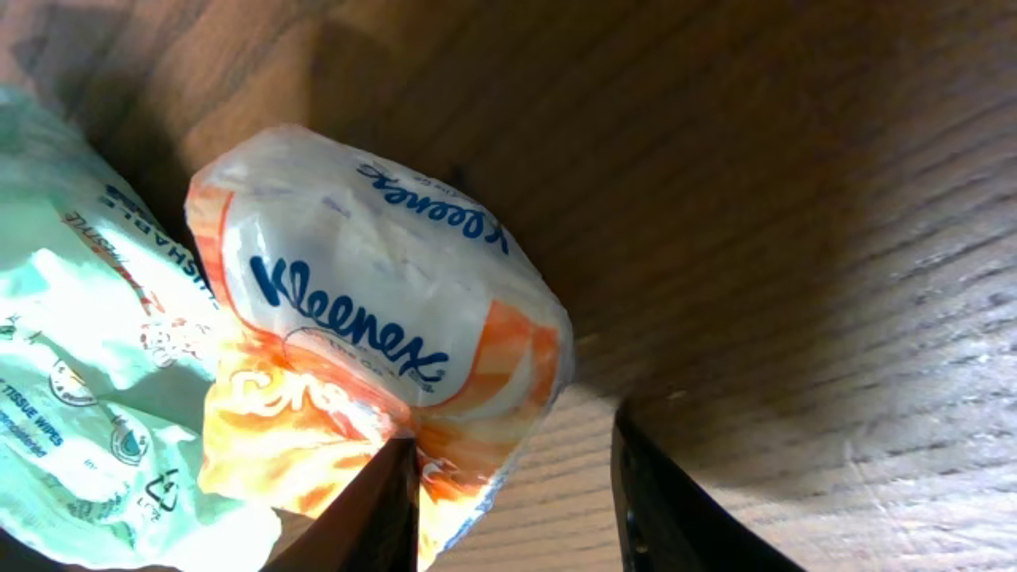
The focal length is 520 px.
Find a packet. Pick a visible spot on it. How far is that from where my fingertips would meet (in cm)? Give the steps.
Where the fingertips would meet: pixel (502, 473), depth ~ 9.5 cm
Packet: pixel (398, 339), depth ~ 7.1 cm
Forward = object depth - fingertip depth = 7.1 - 9.5 = -2.4 cm
Right of the fingertips ~ -1.4 cm
Down from the fingertips ~ -2.7 cm
Total distance = sqrt(forward**2 + right**2 + down**2) = sqrt((-2.4)**2 + (-1.4)**2 + (-2.7)**2) = 3.9 cm
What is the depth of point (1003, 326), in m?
0.063
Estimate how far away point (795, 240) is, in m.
0.069
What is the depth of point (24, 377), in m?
0.104
